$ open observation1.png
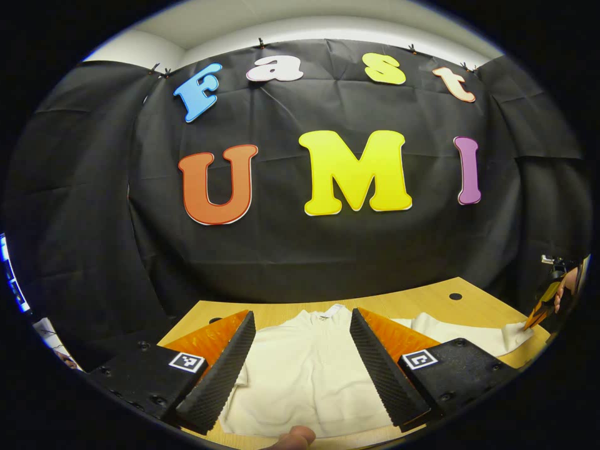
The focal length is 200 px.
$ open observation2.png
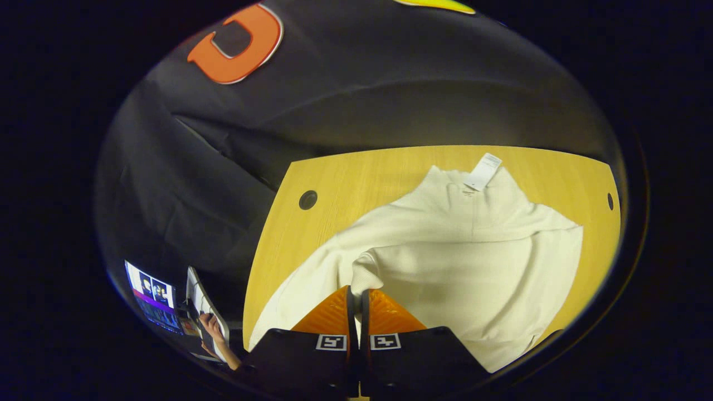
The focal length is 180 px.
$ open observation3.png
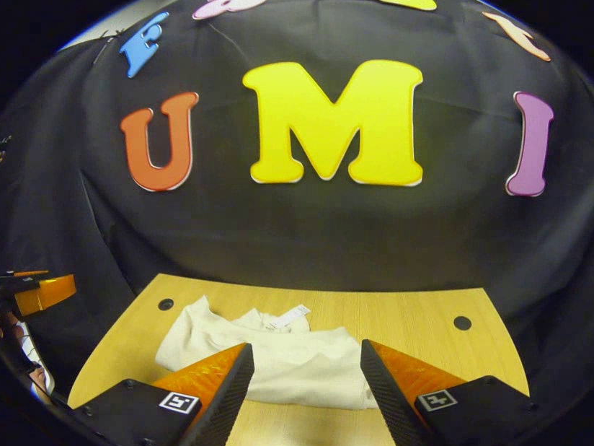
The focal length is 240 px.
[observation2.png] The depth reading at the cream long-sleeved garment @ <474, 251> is 8.8 inches.
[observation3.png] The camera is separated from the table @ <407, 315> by 20.1 inches.
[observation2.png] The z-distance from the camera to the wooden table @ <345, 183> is 16.2 inches.
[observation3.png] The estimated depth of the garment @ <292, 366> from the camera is 15.4 inches.
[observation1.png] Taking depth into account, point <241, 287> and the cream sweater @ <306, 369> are 16.5 inches apart.
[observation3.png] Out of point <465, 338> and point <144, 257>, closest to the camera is point <465, 338>.
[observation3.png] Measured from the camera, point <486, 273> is 19.3 inches away.
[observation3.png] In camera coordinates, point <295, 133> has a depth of 16.6 inches.
